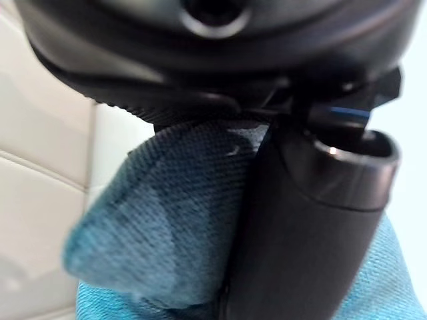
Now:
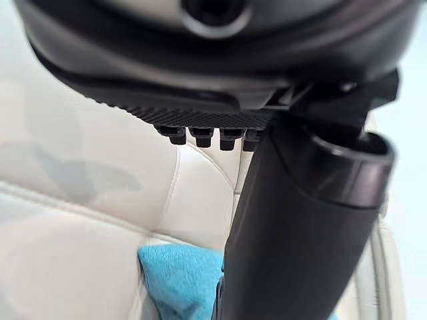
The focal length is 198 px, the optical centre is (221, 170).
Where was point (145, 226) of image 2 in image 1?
out of view
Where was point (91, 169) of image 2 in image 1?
out of view
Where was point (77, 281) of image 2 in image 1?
out of view
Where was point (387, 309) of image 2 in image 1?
hidden
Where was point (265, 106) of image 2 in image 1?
on the gripper
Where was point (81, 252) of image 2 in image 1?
out of view
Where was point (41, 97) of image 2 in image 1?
out of view
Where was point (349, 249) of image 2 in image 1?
on the gripper
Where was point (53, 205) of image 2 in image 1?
out of view
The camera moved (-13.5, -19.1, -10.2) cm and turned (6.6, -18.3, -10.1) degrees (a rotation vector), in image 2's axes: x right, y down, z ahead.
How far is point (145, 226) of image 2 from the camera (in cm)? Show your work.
In image 1: out of view, so can't triangulate
Estimated depth ≈ 25.5 cm
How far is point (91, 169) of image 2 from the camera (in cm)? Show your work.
In image 1: out of view, so can't triangulate
Estimated depth ≈ 20.0 cm
